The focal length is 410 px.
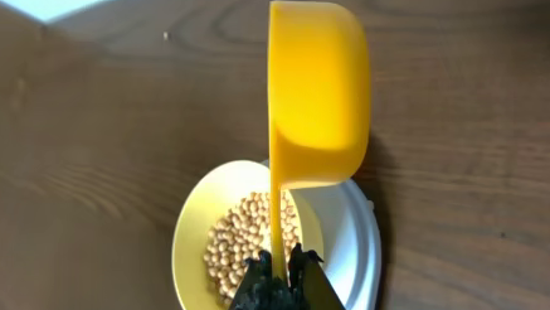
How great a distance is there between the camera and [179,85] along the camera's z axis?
50.8 centimetres

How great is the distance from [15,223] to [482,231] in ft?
2.409

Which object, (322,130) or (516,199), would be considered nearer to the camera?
(322,130)

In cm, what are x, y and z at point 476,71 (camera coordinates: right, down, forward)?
(14.3, -5.9, 28.8)

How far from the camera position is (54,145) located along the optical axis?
0.688 m

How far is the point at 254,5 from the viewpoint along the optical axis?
45.6 centimetres

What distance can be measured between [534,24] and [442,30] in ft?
0.200

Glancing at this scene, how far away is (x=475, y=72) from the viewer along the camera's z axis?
288mm

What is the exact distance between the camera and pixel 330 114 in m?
0.106

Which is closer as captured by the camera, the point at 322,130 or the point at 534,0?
the point at 322,130

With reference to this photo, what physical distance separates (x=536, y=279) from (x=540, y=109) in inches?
4.10

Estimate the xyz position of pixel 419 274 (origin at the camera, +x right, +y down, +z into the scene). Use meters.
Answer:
(0.098, 0.080, 0.278)

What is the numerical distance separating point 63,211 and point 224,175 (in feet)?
1.377

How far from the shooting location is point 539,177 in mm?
249

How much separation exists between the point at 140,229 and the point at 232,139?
165mm

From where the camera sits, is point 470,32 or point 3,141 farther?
point 3,141

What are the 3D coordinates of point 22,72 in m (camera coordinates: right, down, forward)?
(-0.543, -0.177, 0.862)

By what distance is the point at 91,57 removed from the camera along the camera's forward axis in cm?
68.8

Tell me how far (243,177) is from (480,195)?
0.161 m

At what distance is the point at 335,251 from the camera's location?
10.94 inches

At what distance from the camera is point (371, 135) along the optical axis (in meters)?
0.326

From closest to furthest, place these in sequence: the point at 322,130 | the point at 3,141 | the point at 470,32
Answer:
1. the point at 322,130
2. the point at 470,32
3. the point at 3,141

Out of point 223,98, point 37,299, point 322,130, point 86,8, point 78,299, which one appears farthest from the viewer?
point 86,8
